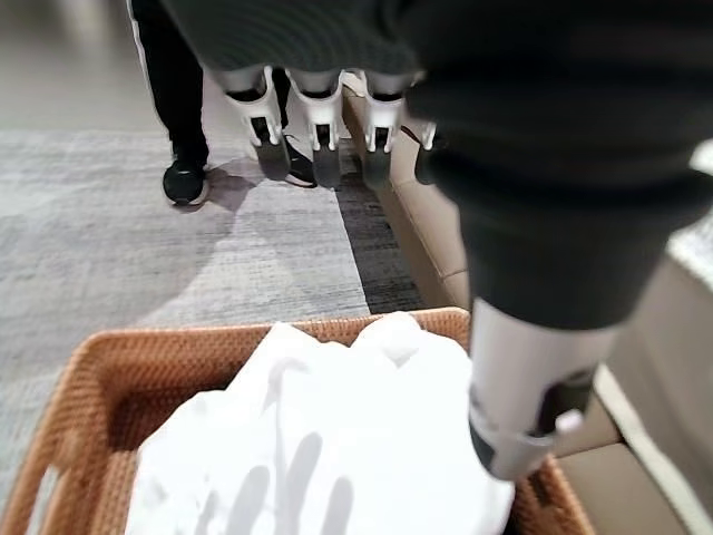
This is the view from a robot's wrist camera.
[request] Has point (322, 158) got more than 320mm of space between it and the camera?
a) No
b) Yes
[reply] a)
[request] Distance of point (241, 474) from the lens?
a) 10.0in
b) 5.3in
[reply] a)
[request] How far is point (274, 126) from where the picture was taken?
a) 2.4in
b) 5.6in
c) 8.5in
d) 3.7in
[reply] b)
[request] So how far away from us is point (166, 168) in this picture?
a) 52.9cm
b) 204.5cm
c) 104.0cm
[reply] c)
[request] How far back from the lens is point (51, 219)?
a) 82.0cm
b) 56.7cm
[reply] a)
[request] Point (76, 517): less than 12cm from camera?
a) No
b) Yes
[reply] a)
